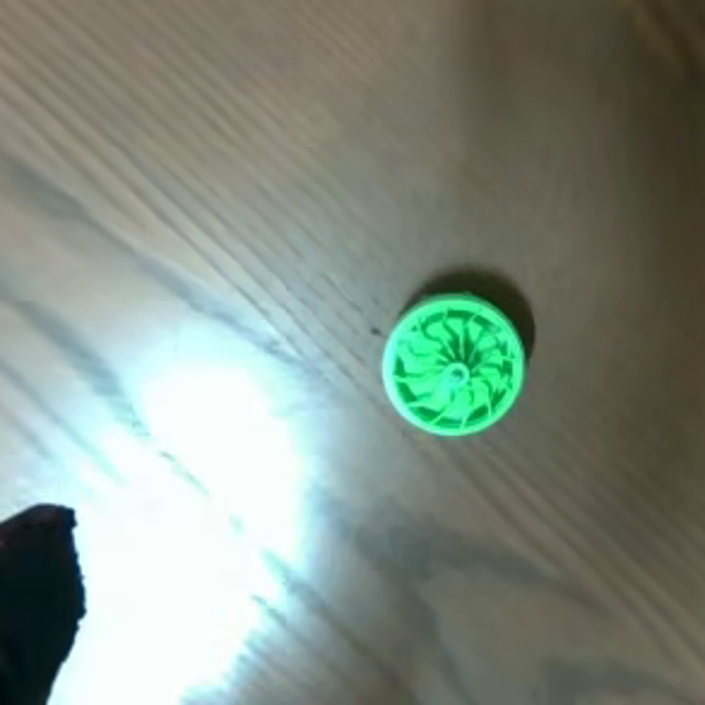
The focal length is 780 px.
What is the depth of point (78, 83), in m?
0.286
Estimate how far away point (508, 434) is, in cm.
31.2
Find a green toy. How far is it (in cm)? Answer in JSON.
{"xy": [453, 359], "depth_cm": 28.2}
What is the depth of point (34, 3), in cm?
28.2
